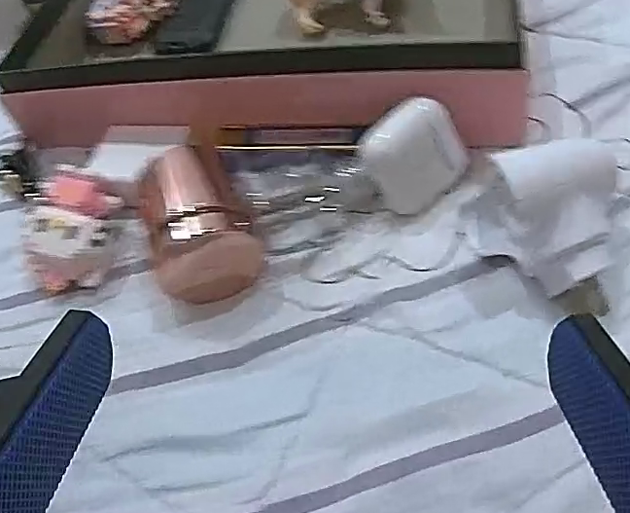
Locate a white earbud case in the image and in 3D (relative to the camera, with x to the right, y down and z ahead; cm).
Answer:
(415, 155), at (4.1, -4.0, 23.7)

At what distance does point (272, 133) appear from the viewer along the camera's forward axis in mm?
274

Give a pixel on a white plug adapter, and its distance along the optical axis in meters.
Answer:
(561, 218), 0.198 meters

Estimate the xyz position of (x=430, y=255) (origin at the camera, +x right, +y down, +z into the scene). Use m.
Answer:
(0.047, 0.000, 0.242)

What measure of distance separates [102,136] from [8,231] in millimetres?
74

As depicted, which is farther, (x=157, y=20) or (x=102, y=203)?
(x=157, y=20)

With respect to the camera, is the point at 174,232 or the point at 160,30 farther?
the point at 160,30

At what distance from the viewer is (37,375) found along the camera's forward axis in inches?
3.57

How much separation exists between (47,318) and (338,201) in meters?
0.146

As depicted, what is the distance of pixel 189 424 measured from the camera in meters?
0.221

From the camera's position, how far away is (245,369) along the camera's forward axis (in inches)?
9.07

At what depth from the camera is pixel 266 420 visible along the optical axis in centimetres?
21.7

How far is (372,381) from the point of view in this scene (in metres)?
0.217

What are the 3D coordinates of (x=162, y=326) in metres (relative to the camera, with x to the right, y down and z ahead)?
(-0.064, 0.031, 0.249)

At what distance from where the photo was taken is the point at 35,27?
1.038 ft

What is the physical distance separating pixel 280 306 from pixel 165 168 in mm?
74

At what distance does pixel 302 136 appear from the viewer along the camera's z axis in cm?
26.9

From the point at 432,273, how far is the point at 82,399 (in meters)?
0.163

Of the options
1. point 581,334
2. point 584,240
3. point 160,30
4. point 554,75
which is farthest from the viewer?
point 160,30
